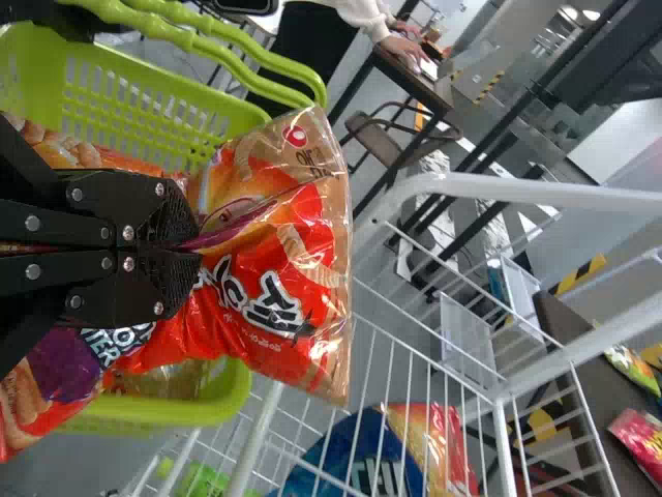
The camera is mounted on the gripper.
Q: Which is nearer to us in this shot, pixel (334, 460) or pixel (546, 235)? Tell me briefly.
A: In the depth comparison of pixel (334, 460) and pixel (546, 235), the closer one is pixel (334, 460).
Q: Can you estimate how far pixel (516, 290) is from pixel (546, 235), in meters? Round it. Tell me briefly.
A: Measured in 3D, the distance from pixel (546, 235) to pixel (516, 290) is 0.7 metres.
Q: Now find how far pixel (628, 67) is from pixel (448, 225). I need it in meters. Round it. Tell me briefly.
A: Going straight from pixel (448, 225) to pixel (628, 67) covers 1.7 metres.
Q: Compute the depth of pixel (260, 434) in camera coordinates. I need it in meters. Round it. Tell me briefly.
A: Pixel (260, 434) lies at roughly 0.3 metres from the camera.
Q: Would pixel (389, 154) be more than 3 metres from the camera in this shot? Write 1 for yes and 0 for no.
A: 0
